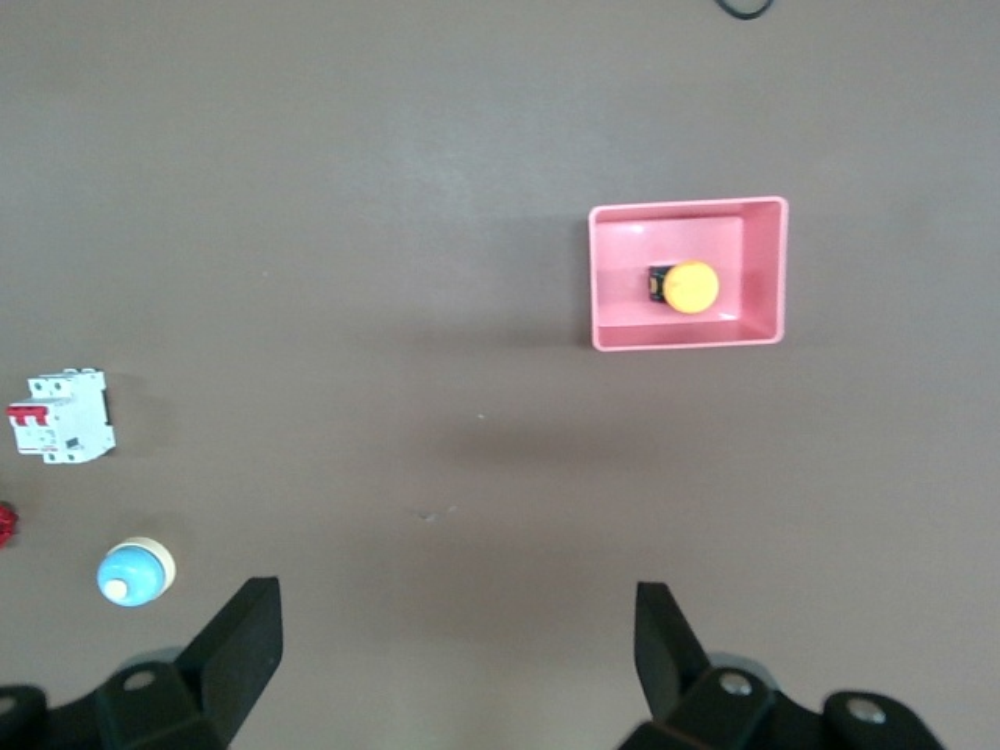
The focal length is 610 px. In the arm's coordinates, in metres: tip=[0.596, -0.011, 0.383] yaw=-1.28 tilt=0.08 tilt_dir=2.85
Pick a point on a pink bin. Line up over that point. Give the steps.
Pink bin: pixel (738, 235)
Going straight down, the gripper lands at: (505, 366)
Gap right in the picture ≈ 0.199 m
Gap up in the picture ≈ 0.112 m
Picture right, in the arm's axes = (cos(yaw), sin(yaw)) = (cos(-1.28), sin(-1.28)) = (0.287, -0.958)
Picture up, in the arm's axes = (-sin(yaw), cos(yaw)) = (0.958, 0.287)
Move = gap right × picture right + gap up × picture up = 0.199 × (0.287, -0.958) + 0.112 × (0.958, 0.287) = (0.164, -0.158) m
New position = tip + move = (0.596, -0.011) + (0.164, -0.158) = (0.760, -0.169) m
Distance to move = √(0.164² + (-0.158)²) = 0.228 m
Lined up to begin with (within 0.02 m)? 0.228 ≥ 0.02, so no
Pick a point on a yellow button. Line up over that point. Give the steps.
Yellow button: pixel (692, 280)
Going straight down, the gripper lands at: (505, 366)
Gap right in the picture ≈ 0.140 m
Gap up in the picture ≈ 0.076 m
Picture right, in the arm's axes = (cos(yaw), sin(yaw)) = (cos(-1.28), sin(-1.28)) = (0.287, -0.958)
Picture up, in the arm's axes = (-sin(yaw), cos(yaw)) = (0.958, 0.287)
Move = gap right × picture right + gap up × picture up = 0.140 × (0.287, -0.958) + 0.076 × (0.958, 0.287) = (0.113, -0.112) m
New position = tip + move = (0.596, -0.011) + (0.113, -0.112) = (0.709, -0.123) m
Distance to move = √(0.113² + (-0.112)²) = 0.159 m
Lined up to begin with (within 0.02 m)? 0.159 ≥ 0.02, so no
